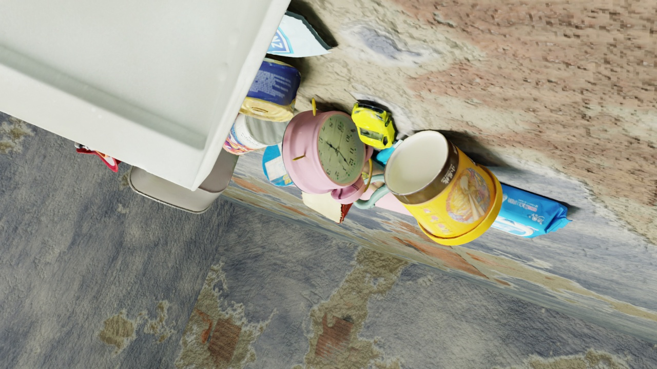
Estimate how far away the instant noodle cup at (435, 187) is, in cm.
59.9
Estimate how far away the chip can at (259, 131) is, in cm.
77.7
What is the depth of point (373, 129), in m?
0.588
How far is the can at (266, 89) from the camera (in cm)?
56.1
